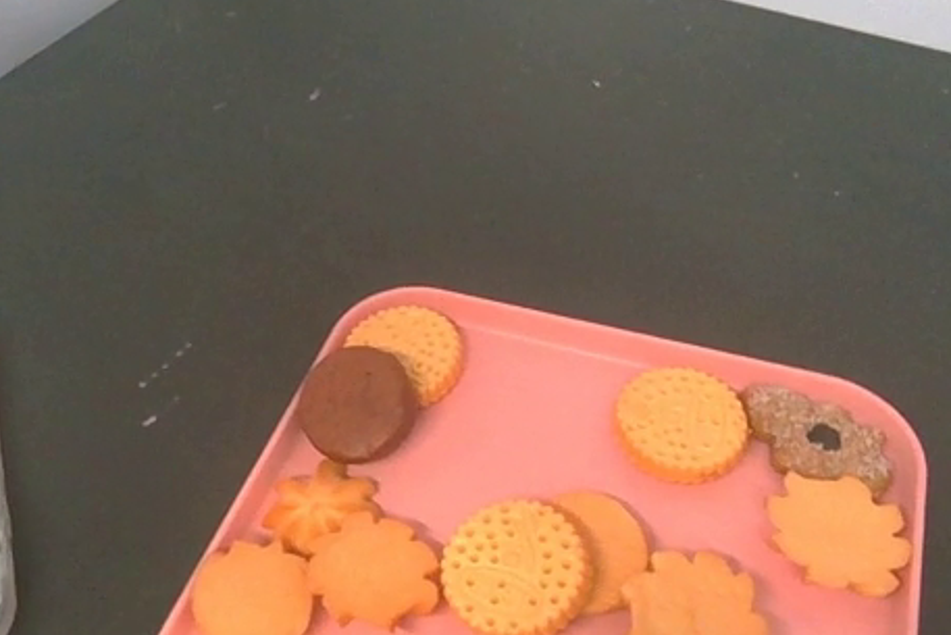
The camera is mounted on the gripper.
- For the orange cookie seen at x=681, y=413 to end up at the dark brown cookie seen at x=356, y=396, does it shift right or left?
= left
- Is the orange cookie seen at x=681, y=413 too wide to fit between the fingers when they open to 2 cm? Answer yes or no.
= Yes
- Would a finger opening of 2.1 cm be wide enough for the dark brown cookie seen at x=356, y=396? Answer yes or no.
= No
